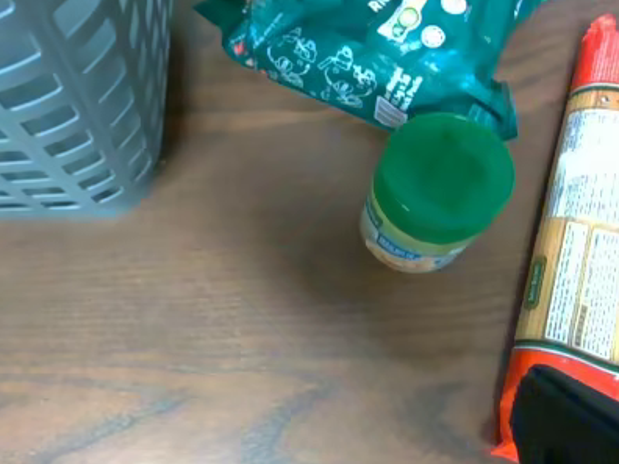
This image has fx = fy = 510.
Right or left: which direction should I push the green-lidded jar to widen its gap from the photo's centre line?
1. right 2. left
1.

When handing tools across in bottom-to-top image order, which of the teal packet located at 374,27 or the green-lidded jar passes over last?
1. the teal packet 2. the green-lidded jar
1.

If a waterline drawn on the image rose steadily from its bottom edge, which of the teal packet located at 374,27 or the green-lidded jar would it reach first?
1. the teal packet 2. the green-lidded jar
2.

